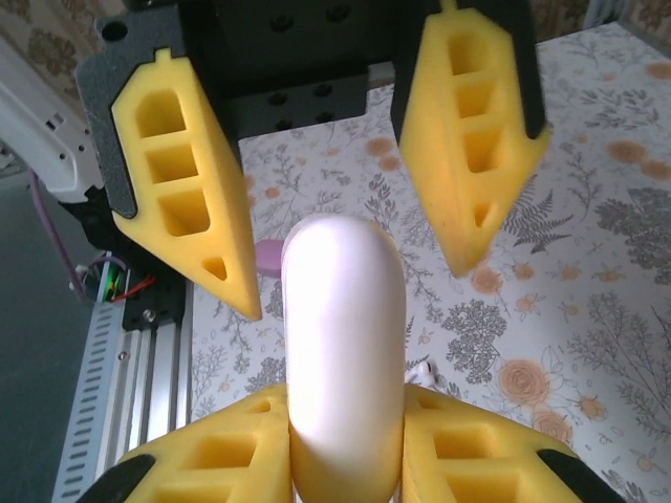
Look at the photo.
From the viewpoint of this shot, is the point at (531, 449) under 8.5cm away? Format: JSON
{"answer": true}

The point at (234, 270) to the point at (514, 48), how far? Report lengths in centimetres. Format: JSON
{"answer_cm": 8.6}

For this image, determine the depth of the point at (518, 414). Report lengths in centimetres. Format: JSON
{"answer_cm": 34.3}

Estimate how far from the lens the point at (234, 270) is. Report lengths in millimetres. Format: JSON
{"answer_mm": 95}

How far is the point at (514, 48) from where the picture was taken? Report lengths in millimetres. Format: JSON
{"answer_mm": 98}

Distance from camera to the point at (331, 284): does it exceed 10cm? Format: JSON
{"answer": false}

